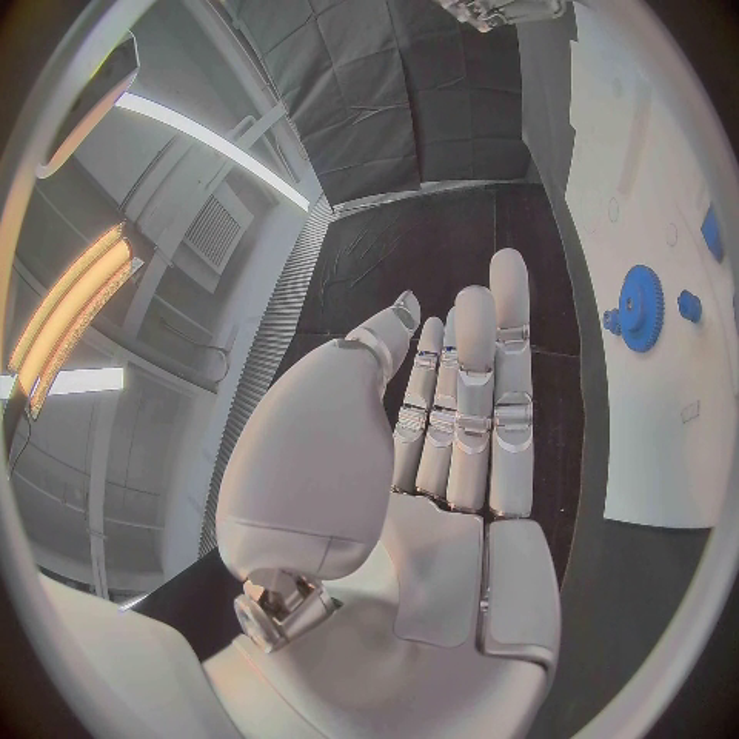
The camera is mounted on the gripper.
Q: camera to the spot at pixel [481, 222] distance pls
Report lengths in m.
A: 0.854 metres.
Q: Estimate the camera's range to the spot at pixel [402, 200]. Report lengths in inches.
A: 45.3 inches.
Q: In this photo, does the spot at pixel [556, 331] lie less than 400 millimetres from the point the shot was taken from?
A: No.
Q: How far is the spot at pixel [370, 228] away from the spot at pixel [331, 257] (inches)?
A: 11.2 inches.
